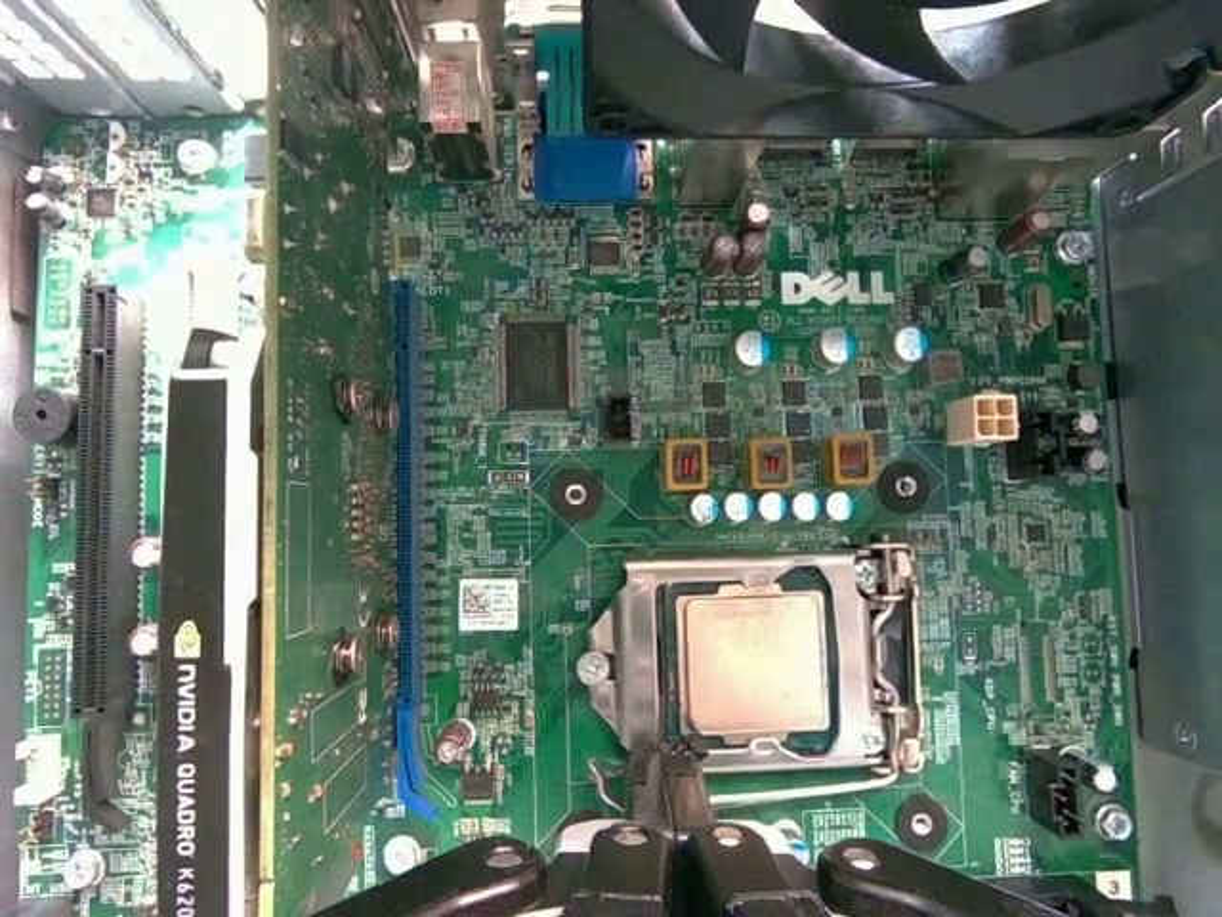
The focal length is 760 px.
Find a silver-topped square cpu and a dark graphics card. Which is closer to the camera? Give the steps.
Silver-topped square cpu: pixel (755, 660), depth ≈ 16.5 cm
Dark graphics card: pixel (207, 633), depth ≈ 9.7 cm
Depths: 9.7 < 16.5
Closer: dark graphics card
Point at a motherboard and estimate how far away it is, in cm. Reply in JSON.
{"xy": [631, 325], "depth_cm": 17.4}
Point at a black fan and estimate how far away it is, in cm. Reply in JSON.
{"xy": [898, 58], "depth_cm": 12.0}
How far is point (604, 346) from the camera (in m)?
0.173
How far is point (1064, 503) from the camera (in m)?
0.176
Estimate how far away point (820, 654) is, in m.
0.165
